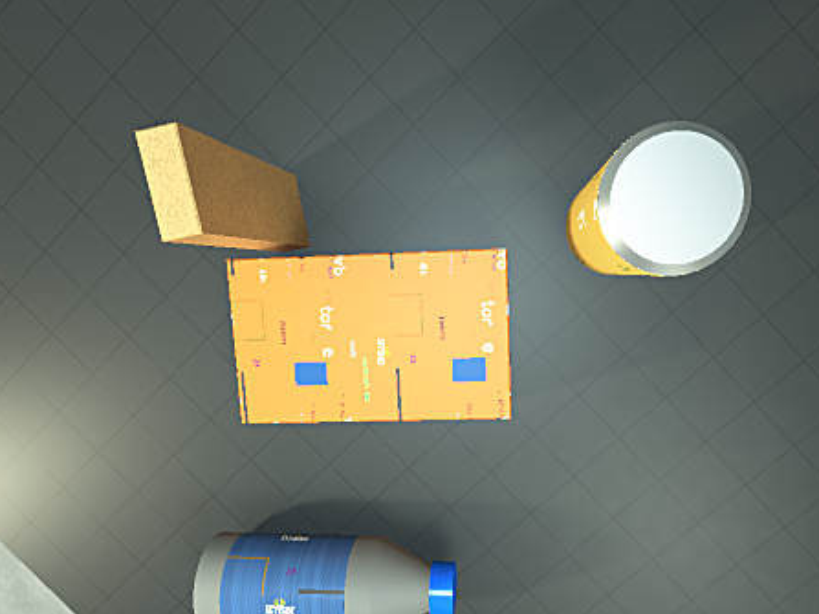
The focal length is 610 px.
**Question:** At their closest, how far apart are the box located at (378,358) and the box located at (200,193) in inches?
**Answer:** 0.2 inches.

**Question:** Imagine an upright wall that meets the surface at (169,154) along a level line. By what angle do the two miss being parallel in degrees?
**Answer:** 89 deg.

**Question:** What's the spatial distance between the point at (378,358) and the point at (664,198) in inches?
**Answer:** 6.5 inches.

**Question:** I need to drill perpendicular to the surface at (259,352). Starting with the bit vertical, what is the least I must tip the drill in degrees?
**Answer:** 0 deg.

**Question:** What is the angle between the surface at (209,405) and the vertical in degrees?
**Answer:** 90 deg.

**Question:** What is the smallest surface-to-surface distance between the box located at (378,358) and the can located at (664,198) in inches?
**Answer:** 1.3 inches.

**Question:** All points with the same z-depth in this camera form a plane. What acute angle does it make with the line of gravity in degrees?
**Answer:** 80 deg.

